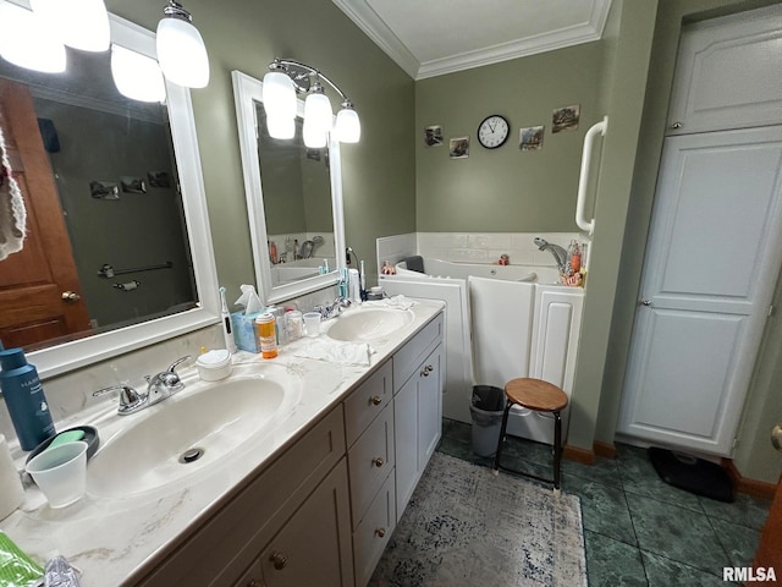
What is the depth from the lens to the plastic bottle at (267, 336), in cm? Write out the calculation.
Edge pixels: (264, 313), (271, 358)
True size across the view: about 16.0 cm
Size in pixels = sqrt((271 - 264)^2 + (358 - 313)^2) = 46 px
Focal length: about 310 px
Depth = focal length * true size / size in pixels = 310 * 16.0 / 46 = 107.8 cm
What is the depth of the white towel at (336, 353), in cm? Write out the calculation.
Edge pixels: (293, 350), (370, 361)
True size across the view: about 27.8 cm
Size in pixels = sqrt((370 - 293)^2 + (361 - 350)^2) = 78 px
Depth = focal length * true size / size in pixels = 310 * 27.8 / 78 = 110.5 cm
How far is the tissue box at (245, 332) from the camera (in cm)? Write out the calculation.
Edge pixels: (243, 311), (245, 351)
True size across the view: about 14.5 cm
Size in pixels = sqrt((245 - 243)^2 + (351 - 311)^2) = 40 px
Depth = focal length * true size / size in pixels = 310 * 14.5 / 40 = 112.4 cm
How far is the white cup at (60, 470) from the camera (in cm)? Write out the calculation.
Edge pixels: (60, 444), (60, 508)
True size across the view: about 11.0 cm
Size in pixels = 508 - 444 = 64 px
Depth = focal length * true size / size in pixels = 310 * 11.0 / 64 = 53.3 cm
